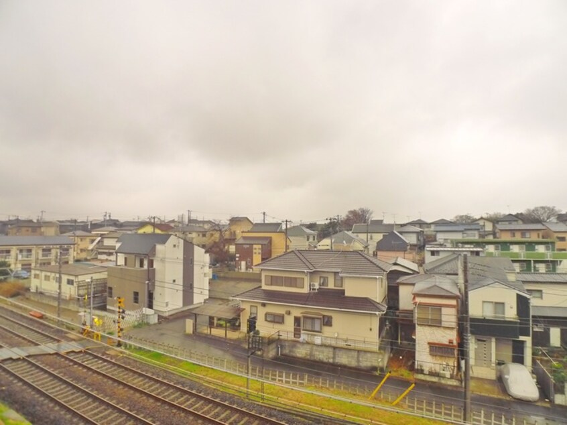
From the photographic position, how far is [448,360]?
1958 cm

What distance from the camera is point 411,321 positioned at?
78.1 feet

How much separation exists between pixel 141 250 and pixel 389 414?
28628 mm

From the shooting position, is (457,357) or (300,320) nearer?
(457,357)

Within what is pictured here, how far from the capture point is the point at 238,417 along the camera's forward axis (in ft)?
44.8

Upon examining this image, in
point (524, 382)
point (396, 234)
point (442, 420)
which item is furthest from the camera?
point (396, 234)

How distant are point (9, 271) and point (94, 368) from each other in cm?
4023

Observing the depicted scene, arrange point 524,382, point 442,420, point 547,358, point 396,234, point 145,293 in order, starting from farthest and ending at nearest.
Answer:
point 396,234 > point 145,293 > point 547,358 > point 524,382 > point 442,420

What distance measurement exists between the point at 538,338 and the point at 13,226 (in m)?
101

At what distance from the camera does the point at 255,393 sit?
52.5 ft

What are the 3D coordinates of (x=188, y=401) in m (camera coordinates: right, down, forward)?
(-4.68, 9.32, 15.05)

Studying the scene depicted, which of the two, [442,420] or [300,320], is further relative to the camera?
[300,320]

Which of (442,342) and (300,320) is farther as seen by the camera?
(300,320)

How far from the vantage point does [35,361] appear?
19.2 m

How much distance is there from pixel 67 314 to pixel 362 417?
32291mm

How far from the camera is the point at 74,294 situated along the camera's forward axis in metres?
35.4

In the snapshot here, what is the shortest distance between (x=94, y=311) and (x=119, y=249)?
7.62m

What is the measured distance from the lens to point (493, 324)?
66.6 feet

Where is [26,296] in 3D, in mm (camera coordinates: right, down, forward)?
(-32709, 10704, 38781)

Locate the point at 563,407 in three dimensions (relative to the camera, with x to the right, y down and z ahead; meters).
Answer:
(15.16, 10.55, 16.52)

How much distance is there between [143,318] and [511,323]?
30123 mm

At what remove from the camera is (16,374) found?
17031mm

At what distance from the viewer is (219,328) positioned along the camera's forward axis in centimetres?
2753
